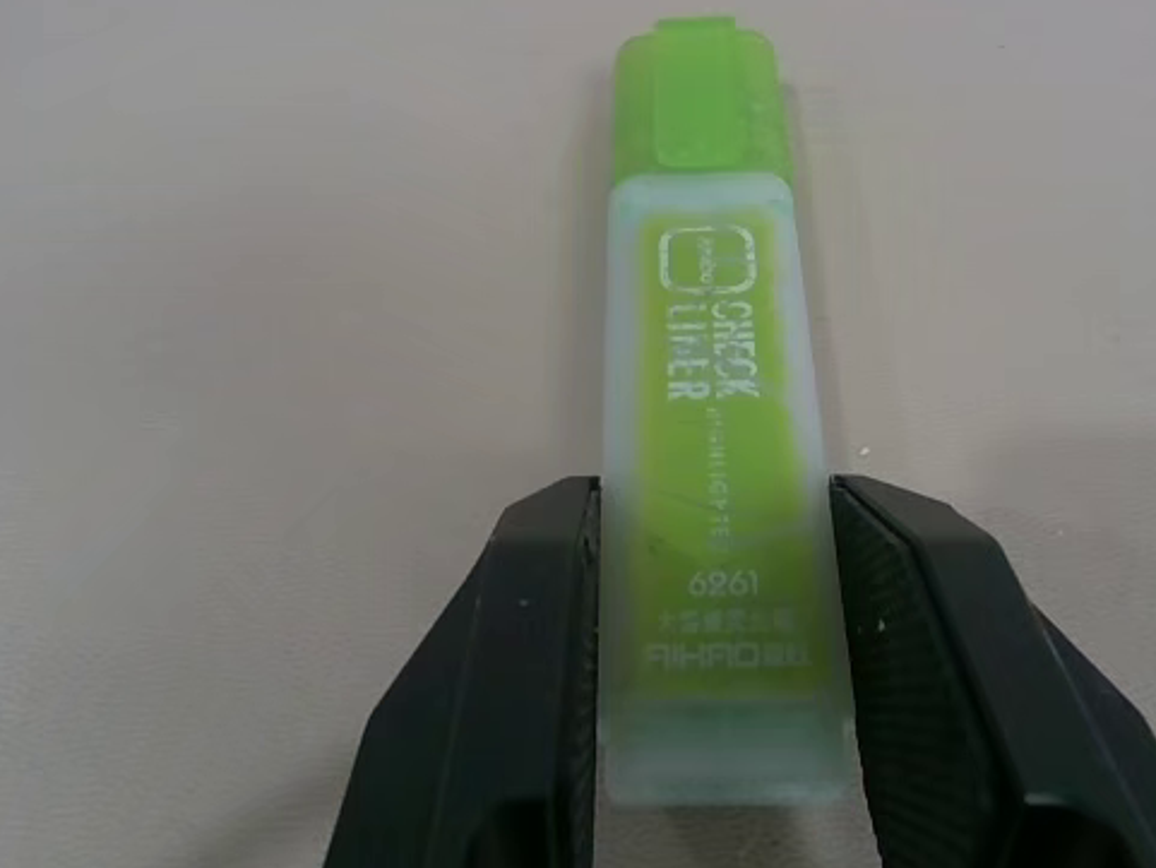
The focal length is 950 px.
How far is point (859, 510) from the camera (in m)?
0.087
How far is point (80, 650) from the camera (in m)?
0.103
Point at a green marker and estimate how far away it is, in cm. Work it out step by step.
Location: (712, 458)
Edges: (604, 411), (818, 411)
Size in pixels = 818 - 604 = 214 px
Real size ≈ 2.3 cm
Distance = focal length × real size / size in pixels = 950 × 2.3 / 214 = 10.2 cm
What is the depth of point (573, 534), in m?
0.081
